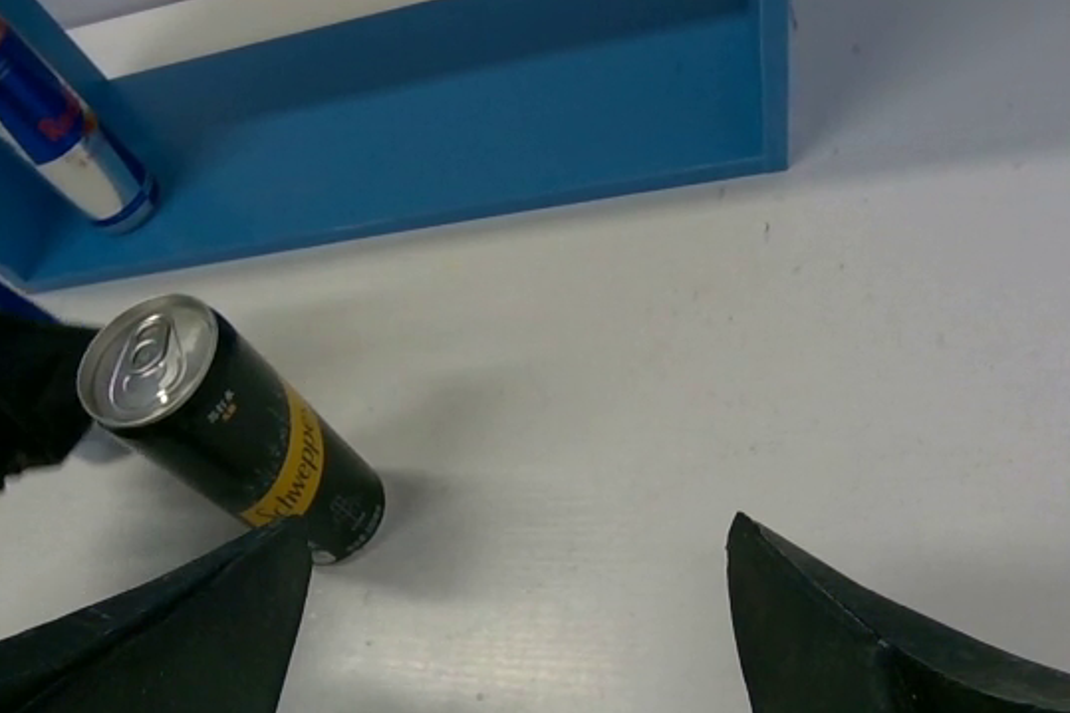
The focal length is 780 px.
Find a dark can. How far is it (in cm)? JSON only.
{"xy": [171, 378], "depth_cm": 25.9}
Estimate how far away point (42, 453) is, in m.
0.312
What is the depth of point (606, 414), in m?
0.374
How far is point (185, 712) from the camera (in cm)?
10.0
